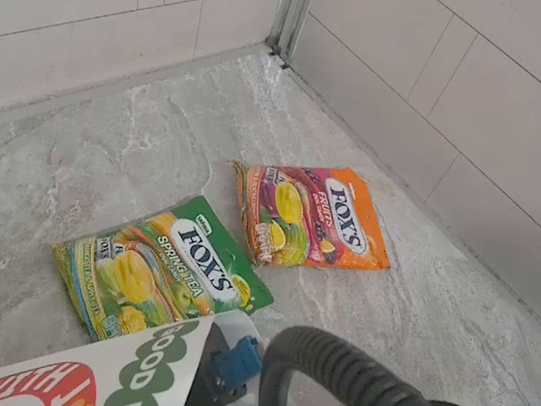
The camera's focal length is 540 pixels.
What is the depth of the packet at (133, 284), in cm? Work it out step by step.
Physical span ≈ 16.3 cm
Edges: (74, 305), (238, 249)
Apparent span = sqrt((238 - 74)^2 + (305 - 249)^2) = 173 px
Distance = focal length * physical span / apparent span = 540 * 16.3 / 173 = 50.9 cm
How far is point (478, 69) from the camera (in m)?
0.636
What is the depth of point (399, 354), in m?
0.543
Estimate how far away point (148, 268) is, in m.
0.493
